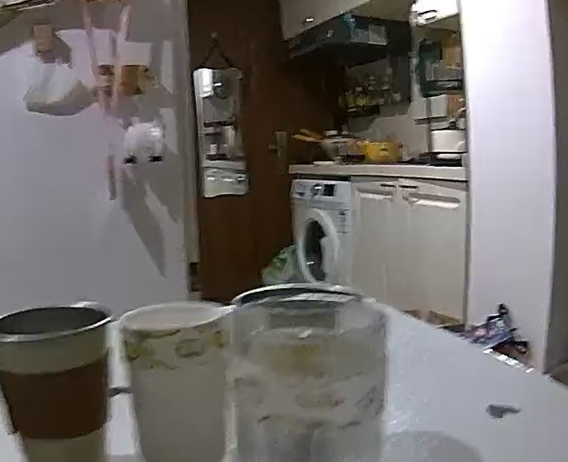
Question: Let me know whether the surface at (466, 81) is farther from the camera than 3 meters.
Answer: No

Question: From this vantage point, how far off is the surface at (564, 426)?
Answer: 0.41 meters

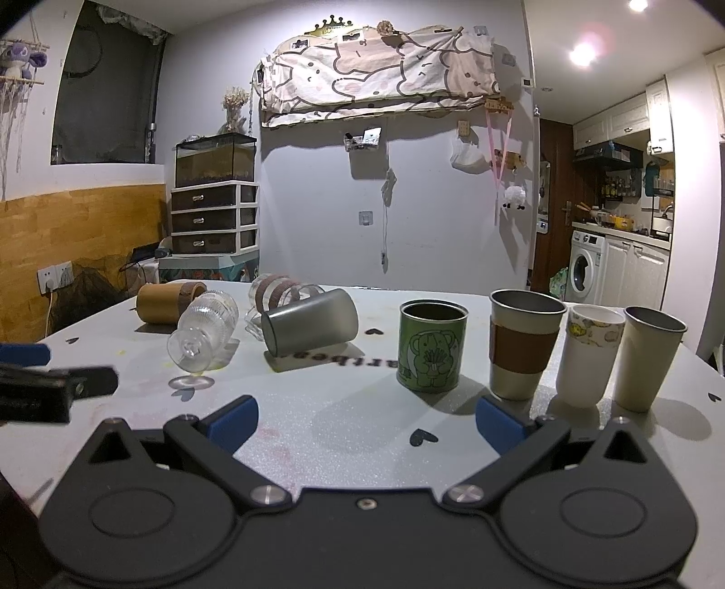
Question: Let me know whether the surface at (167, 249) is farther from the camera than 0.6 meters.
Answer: Yes

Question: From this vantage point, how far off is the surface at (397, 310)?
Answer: 0.61 meters

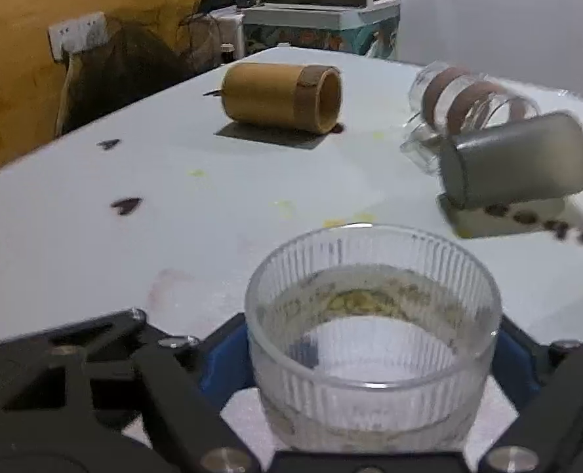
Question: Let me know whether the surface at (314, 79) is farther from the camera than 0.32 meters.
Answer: Yes

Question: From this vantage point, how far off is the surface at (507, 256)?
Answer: 0.32 meters

